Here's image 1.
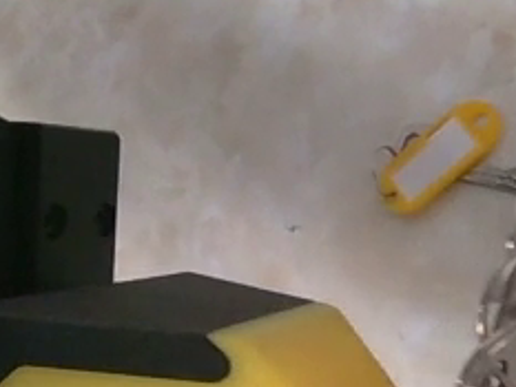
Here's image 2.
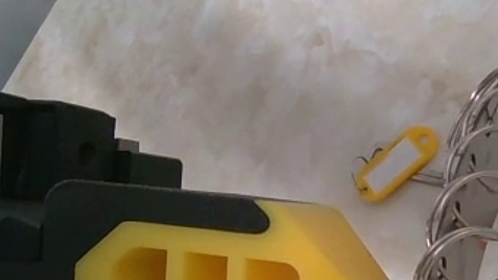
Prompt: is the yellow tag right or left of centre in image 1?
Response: Right.

